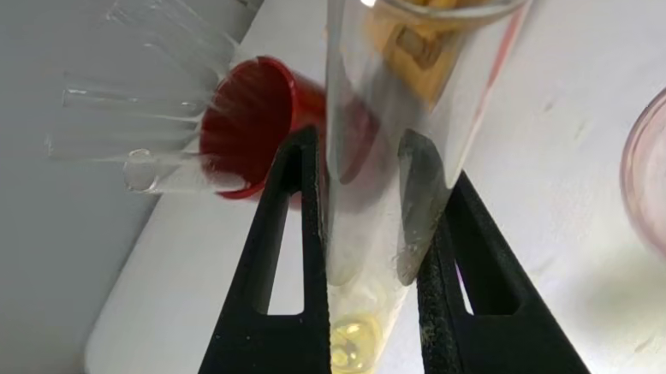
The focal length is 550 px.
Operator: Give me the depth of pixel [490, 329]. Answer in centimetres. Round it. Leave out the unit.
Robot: 8
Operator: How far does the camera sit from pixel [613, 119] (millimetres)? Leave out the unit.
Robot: 268
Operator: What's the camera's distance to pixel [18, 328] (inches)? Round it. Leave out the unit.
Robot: 20
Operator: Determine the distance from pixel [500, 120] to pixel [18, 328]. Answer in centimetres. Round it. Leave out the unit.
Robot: 46
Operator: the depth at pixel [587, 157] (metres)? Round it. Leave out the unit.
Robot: 0.27
